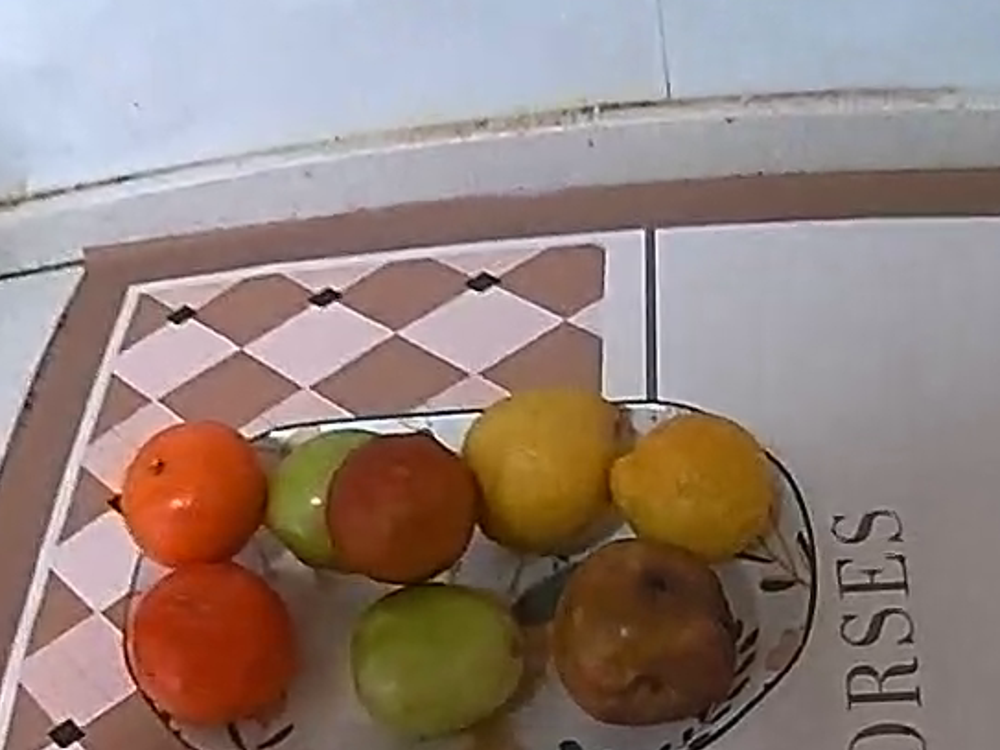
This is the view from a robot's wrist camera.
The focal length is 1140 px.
> When swapping the brown pear and the dark red fruit near 400,505, which object travels toward the right of the frame: the dark red fruit near 400,505 or the brown pear?
the dark red fruit
> If this photo were printed on clear film and viewed from the back, would the dark red fruit near 400,505 be on the left or right of the brown pear?
right
> Cropping away the lower part of the picture bit by bit, which of the brown pear or the dark red fruit near 400,505 is the last to remain?
the dark red fruit
